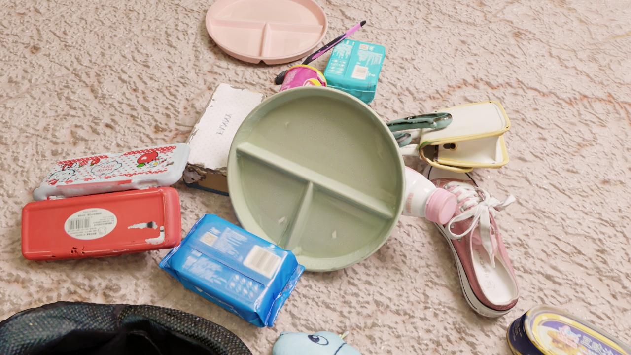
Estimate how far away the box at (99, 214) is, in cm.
56.5
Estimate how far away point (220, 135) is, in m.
0.640
